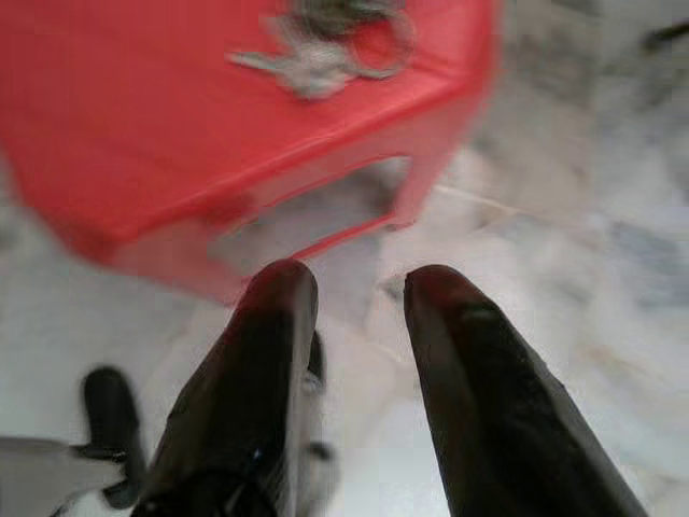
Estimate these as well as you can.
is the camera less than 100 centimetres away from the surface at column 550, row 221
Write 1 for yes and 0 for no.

1

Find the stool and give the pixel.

column 129, row 130

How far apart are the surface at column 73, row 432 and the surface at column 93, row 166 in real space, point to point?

~58.9 centimetres

